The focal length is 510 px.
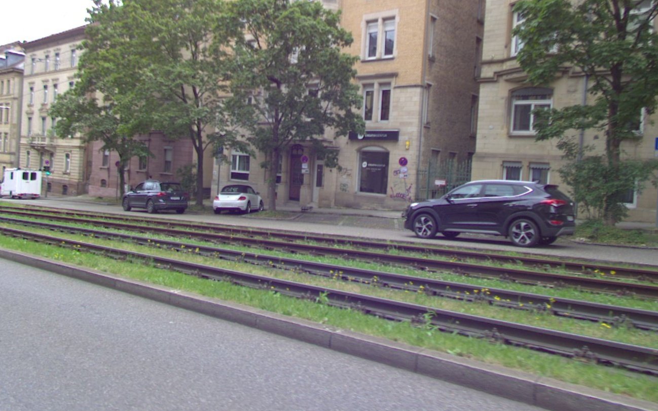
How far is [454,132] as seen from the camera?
28524 mm

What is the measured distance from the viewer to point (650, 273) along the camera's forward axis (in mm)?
8019

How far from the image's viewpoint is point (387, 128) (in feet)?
85.7

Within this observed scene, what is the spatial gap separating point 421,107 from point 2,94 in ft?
188

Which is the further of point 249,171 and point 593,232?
point 249,171

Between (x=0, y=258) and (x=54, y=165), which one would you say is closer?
(x=0, y=258)

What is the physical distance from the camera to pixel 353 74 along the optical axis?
21.7m

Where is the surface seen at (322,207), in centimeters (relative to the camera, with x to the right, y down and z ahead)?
(-42, 7, 2855)

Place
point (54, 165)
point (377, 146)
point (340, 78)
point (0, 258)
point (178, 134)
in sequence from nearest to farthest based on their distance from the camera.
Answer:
point (0, 258) < point (340, 78) < point (377, 146) < point (178, 134) < point (54, 165)

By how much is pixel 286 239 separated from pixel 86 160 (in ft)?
137

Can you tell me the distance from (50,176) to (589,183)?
5102cm

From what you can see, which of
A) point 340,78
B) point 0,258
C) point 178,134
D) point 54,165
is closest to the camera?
point 0,258

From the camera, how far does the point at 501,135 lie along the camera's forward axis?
2274 cm

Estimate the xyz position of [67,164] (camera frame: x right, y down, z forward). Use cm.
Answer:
(-2618, -393, 4874)

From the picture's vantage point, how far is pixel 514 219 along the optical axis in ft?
42.8

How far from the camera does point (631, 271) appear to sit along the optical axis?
8176 millimetres

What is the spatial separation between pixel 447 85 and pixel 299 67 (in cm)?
996

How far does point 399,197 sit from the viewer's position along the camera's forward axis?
25922 mm

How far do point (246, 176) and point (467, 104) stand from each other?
564 inches

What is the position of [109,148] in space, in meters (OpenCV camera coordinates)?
(-15.91, -4.00, 35.42)

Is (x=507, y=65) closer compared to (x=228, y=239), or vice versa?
(x=228, y=239)

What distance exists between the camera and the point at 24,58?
5881 cm

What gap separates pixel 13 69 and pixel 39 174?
72.7 feet
